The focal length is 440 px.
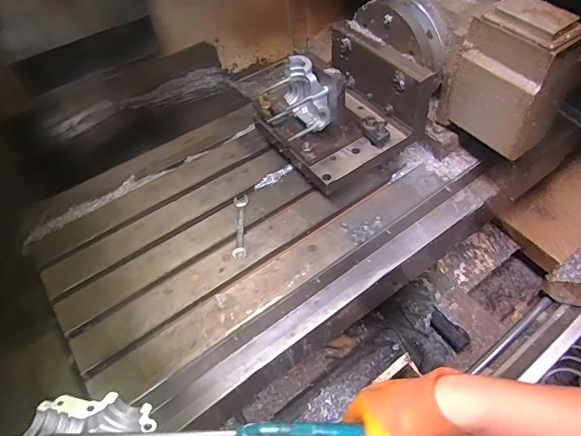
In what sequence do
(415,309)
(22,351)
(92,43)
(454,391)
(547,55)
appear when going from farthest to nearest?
1. (92,43)
2. (415,309)
3. (22,351)
4. (547,55)
5. (454,391)

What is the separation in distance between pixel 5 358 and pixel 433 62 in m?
1.110

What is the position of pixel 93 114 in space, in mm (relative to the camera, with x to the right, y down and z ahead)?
(-835, -447, 1960)

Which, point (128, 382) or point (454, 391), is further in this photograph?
point (128, 382)

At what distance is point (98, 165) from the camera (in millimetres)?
2108

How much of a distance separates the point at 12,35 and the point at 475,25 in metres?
1.467

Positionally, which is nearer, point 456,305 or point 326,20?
point 456,305

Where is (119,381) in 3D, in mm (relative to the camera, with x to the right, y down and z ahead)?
(-315, 304, 862)

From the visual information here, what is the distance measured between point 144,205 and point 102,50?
946mm

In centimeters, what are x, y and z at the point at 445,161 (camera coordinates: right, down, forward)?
(41.3, -15.0, 113.6)

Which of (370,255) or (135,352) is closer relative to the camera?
(135,352)

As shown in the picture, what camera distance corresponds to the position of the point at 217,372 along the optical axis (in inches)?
36.17

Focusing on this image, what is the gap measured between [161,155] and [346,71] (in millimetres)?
556

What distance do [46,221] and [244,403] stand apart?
73.1 cm

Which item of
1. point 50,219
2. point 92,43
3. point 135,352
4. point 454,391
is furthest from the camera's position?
point 92,43

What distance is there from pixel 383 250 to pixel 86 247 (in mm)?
699

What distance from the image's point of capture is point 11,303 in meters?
1.068

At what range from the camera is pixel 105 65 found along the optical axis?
5.988 feet

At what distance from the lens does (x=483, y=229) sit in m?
1.695

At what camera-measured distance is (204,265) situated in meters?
1.004

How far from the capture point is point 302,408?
1.268 m

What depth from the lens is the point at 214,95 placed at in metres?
2.001

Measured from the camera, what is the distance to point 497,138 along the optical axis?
3.122ft
